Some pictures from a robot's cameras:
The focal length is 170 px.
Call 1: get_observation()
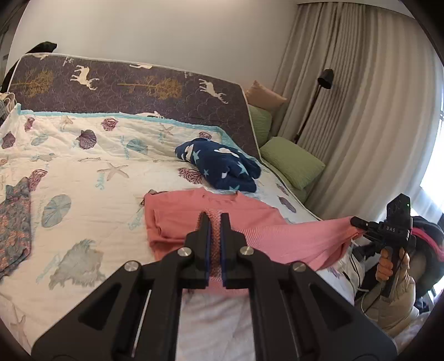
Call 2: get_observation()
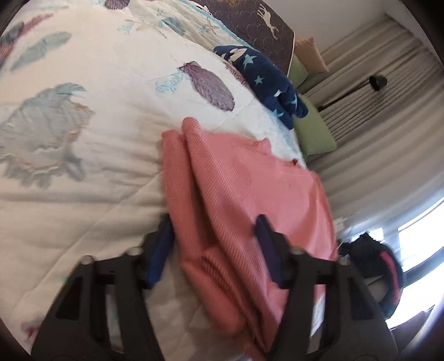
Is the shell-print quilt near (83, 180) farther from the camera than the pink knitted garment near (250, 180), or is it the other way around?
the pink knitted garment
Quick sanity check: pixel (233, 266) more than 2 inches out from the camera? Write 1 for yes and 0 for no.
1
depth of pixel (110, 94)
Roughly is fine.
5 inches
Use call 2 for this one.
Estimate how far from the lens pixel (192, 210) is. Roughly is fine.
4 inches
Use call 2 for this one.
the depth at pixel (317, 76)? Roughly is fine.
46 inches
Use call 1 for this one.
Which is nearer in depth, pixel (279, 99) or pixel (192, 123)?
pixel (192, 123)
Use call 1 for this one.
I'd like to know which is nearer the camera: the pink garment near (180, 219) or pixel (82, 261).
pixel (82, 261)
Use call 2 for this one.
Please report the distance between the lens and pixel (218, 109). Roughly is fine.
9 inches
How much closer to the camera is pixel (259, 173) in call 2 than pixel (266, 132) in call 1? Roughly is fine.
52 inches
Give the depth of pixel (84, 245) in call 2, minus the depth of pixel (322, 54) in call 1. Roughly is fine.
-38 inches
